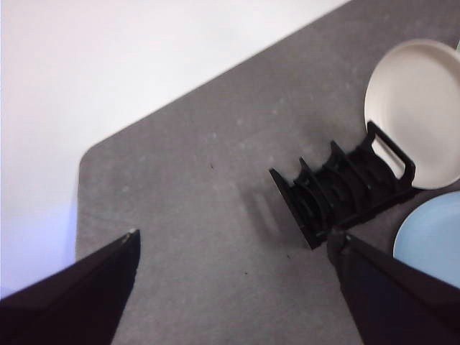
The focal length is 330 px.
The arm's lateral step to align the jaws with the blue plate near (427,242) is 26 centimeters to the right.
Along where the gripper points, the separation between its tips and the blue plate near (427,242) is 27 centimeters.
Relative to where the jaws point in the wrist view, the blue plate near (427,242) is 17 centimeters down.
